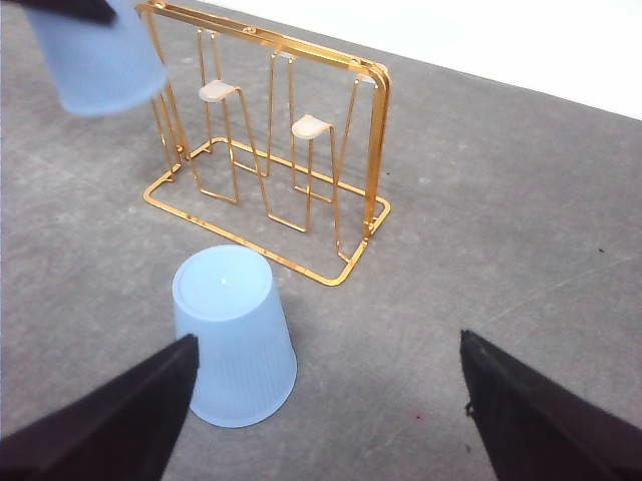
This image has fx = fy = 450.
proximity winner the spot at (286, 116) vs the spot at (179, 31): spot at (286, 116)
proximity winner the spot at (580, 50) vs the spot at (436, 391): spot at (436, 391)
proximity winner the spot at (487, 20) vs the spot at (240, 257): spot at (240, 257)
